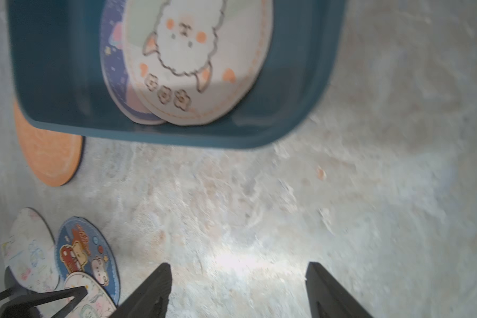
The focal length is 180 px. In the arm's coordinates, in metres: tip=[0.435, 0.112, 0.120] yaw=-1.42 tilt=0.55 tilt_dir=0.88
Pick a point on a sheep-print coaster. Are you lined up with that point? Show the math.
Sheep-print coaster: pixel (195, 45)
Going straight down, the gripper lands at: (277, 210)
Gap right in the picture: about -0.084 m
Gap up in the picture: about 0.162 m
Picture right, in the arm's axes = (cos(yaw), sin(yaw)) = (cos(-1.42), sin(-1.42)) = (0.150, -0.989)
Picture up, in the arm's axes = (-sin(yaw), cos(yaw)) = (0.989, 0.150)
Move = gap right * picture right + gap up * picture up = -0.084 * (0.150, -0.989) + 0.162 * (0.989, 0.150) = (0.148, 0.107) m
Target = tip + move = (0.435, 0.112) + (0.148, 0.107) = (0.583, 0.219) m
Length of the move = sqrt(0.148^2 + 0.107^2) = 0.183 m
Lined up (within 0.02 m)? 0.183 >= 0.02, so no
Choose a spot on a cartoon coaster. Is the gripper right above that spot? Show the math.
Cartoon coaster: pixel (82, 251)
Going straight down, the gripper lands at: (277, 210)
Gap right in the picture: about -0.362 m
Gap up in the picture: about -0.116 m
Picture right, in the arm's axes = (cos(yaw), sin(yaw)) = (cos(-1.42), sin(-1.42)) = (0.150, -0.989)
Picture up, in the arm's axes = (-sin(yaw), cos(yaw)) = (0.989, 0.150)
Move = gap right * picture right + gap up * picture up = -0.362 * (0.150, -0.989) + (-0.116) * (0.989, 0.150) = (-0.169, 0.341) m
Target = tip + move = (0.435, 0.112) + (-0.169, 0.341) = (0.266, 0.453) m
Length of the move = sqrt((-0.169)^2 + 0.341^2) = 0.381 m
Lined up (within 0.02 m)? 0.381 >= 0.02, so no
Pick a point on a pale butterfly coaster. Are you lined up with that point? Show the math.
Pale butterfly coaster: pixel (96, 306)
Going straight down, the gripper lands at: (277, 210)
Gap right in the picture: about -0.336 m
Gap up in the picture: about -0.214 m
Picture right, in the arm's axes = (cos(yaw), sin(yaw)) = (cos(-1.42), sin(-1.42)) = (0.150, -0.989)
Picture up, in the arm's axes = (-sin(yaw), cos(yaw)) = (0.989, 0.150)
Move = gap right * picture right + gap up * picture up = -0.336 * (0.150, -0.989) + (-0.214) * (0.989, 0.150) = (-0.262, 0.300) m
Target = tip + move = (0.435, 0.112) + (-0.262, 0.300) = (0.173, 0.412) m
Length of the move = sqrt((-0.262)^2 + 0.300^2) = 0.398 m
Lined up (within 0.02 m)? 0.398 >= 0.02, so no
